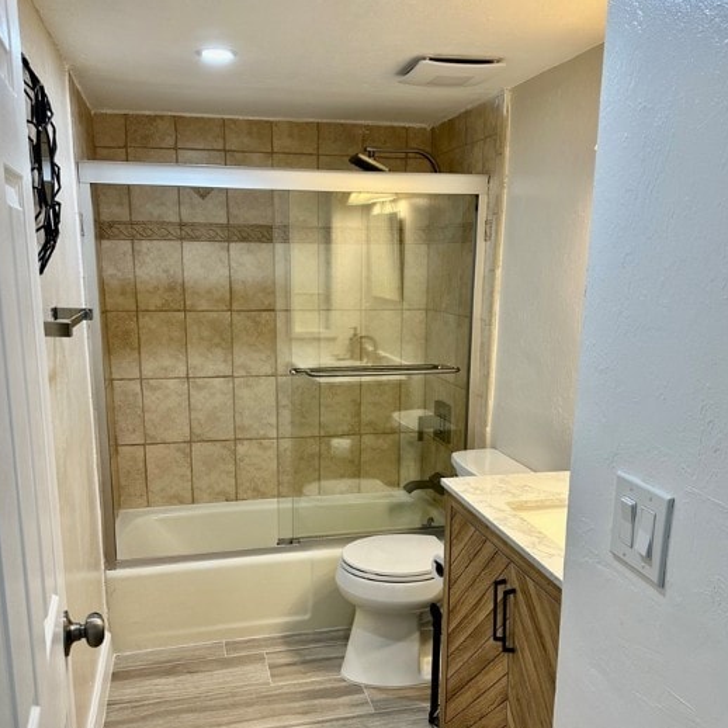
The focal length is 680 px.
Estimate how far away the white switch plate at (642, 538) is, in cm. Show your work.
Opposite edges: (618, 472), (662, 589)
True size ~ 16.7 cm
Size in pixels = sqrt((662 - 618)**2 + (589 - 472)**2) = 125 px
Depth = focal length * true size / size in pixels = 680 * 16.7 / 125 = 90.8 cm
